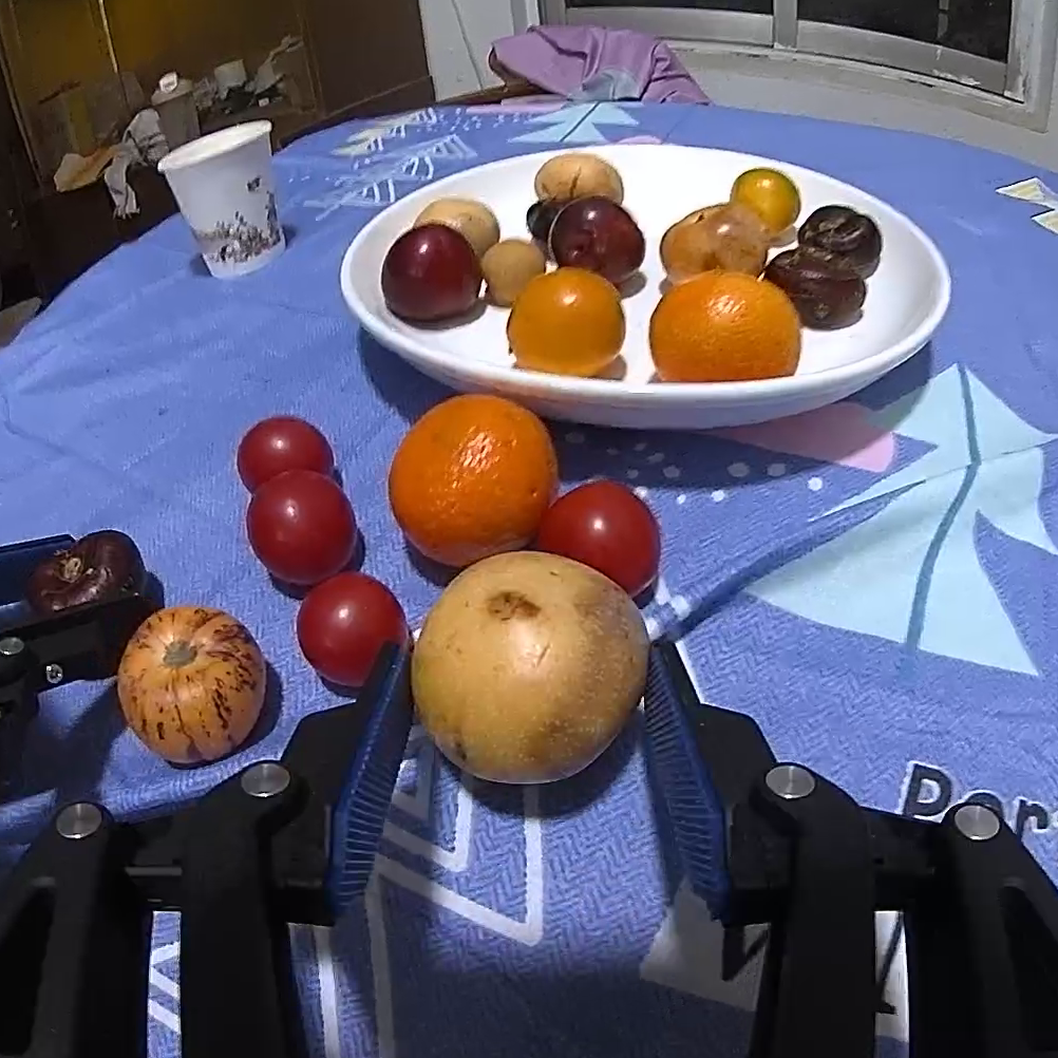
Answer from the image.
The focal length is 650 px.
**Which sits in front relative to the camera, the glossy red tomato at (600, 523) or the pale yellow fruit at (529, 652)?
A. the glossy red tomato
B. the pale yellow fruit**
B

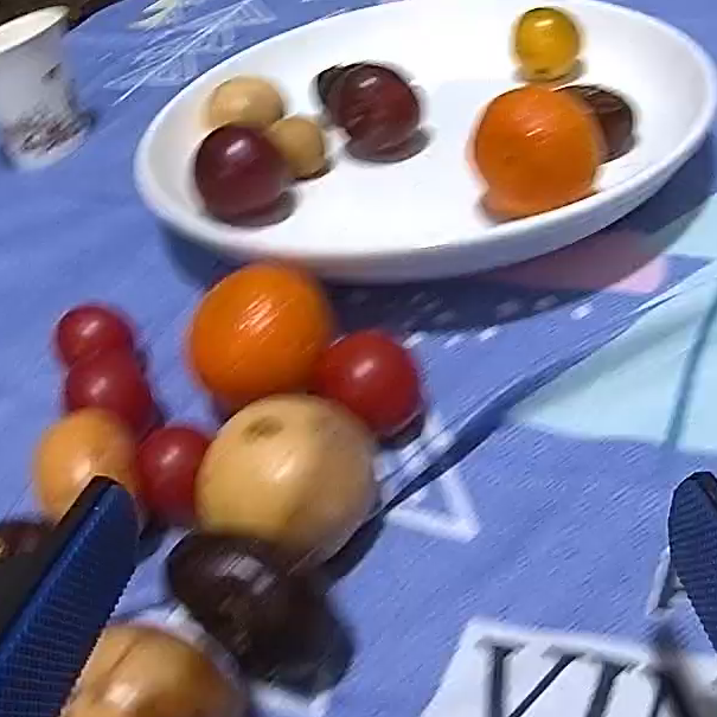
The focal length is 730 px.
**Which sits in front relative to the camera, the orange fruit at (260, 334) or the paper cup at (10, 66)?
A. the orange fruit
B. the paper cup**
A

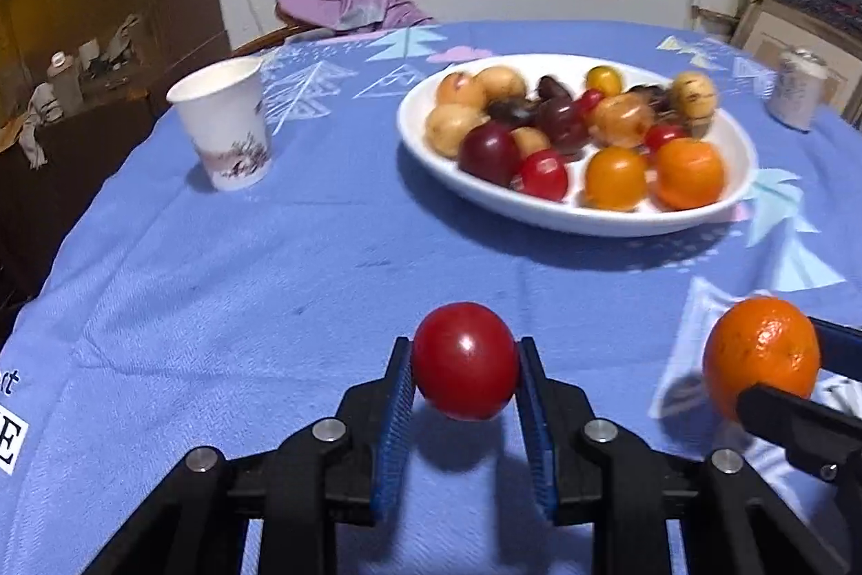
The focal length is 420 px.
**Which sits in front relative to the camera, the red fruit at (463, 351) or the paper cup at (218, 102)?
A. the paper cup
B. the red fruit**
B

